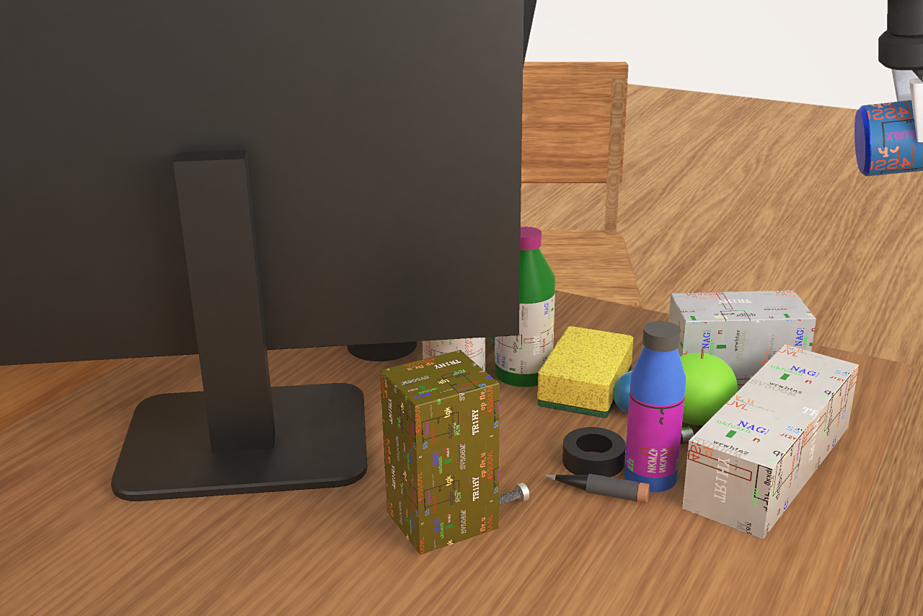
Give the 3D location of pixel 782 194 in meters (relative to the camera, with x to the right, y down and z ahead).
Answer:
(1.228, -0.434, 4.036)

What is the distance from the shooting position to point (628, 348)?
1060 mm

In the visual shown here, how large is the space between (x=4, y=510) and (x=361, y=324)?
0.337 m

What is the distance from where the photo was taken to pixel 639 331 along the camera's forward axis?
1174 mm

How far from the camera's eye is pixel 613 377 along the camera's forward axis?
3.300 feet

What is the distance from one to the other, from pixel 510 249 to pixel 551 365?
15.6 centimetres

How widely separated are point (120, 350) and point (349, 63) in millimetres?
322

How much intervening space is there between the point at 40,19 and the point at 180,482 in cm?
38.9

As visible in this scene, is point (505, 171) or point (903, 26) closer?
point (505, 171)

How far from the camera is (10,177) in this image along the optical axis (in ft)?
2.772

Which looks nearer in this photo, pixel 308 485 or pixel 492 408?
pixel 492 408

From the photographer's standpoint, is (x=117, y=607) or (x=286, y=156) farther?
(x=286, y=156)

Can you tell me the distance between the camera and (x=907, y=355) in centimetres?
285.5

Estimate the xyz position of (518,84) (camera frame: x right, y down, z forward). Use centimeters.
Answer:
(4.6, -18.2, 85.7)

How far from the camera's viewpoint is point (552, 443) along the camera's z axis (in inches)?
38.14

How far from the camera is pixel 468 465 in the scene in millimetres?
814

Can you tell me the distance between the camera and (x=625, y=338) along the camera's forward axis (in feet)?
3.524
